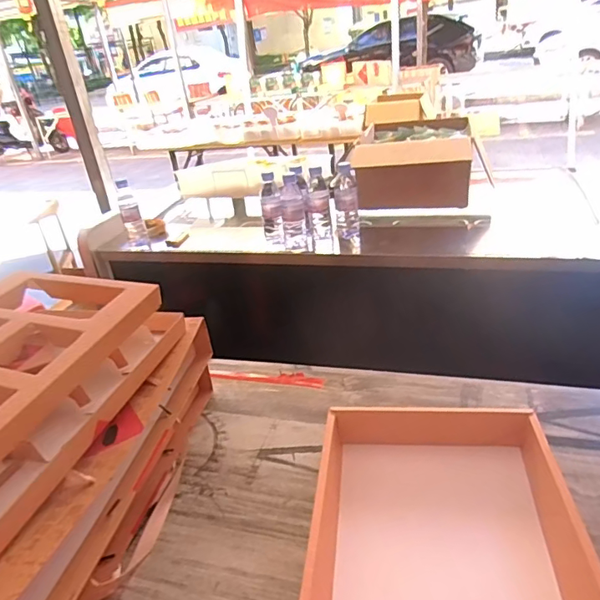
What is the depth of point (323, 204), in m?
1.213
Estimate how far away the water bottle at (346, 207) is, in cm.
122.0
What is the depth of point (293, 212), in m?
1.195
